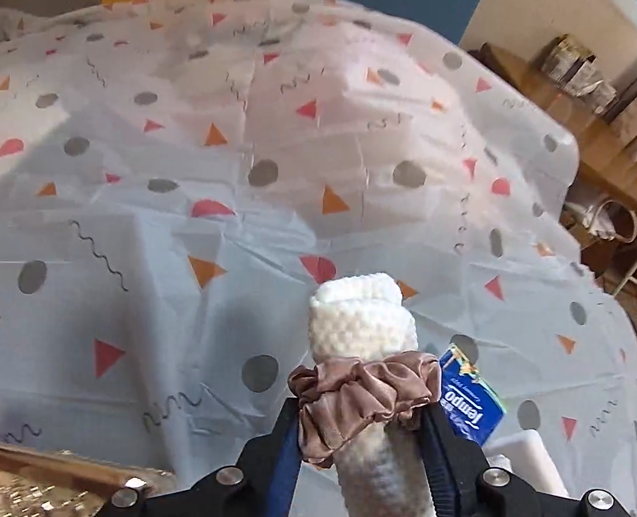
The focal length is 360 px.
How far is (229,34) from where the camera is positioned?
0.472m

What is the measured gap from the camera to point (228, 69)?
41.4 centimetres

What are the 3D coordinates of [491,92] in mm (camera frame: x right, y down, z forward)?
(264, -279, 486)

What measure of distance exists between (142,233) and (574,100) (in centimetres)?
117.0

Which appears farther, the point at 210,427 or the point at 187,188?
the point at 187,188

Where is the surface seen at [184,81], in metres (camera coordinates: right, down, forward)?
(-0.183, -0.241, 0.418)

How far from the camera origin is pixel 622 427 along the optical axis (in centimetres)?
28.0

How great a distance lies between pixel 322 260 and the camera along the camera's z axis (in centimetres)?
29.4

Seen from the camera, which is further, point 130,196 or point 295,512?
point 130,196

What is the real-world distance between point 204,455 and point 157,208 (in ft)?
0.646

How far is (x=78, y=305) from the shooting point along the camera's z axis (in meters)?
0.229

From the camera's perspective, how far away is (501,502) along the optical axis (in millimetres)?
55

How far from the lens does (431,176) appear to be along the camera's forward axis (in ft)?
1.037

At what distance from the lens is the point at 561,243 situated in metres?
0.431

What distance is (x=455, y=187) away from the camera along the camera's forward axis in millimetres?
325

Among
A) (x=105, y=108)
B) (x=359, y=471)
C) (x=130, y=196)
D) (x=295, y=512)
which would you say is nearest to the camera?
(x=359, y=471)

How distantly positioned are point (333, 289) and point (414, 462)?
72 millimetres

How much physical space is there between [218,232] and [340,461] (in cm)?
22.1

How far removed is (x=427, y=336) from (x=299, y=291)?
0.112 metres

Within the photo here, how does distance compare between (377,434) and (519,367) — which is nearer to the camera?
(377,434)

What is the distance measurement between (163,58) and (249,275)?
0.411m

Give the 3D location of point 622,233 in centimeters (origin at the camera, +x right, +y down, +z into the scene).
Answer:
(81.9, -10.7, 72.6)

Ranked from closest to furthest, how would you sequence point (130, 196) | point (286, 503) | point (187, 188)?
point (286, 503) → point (130, 196) → point (187, 188)
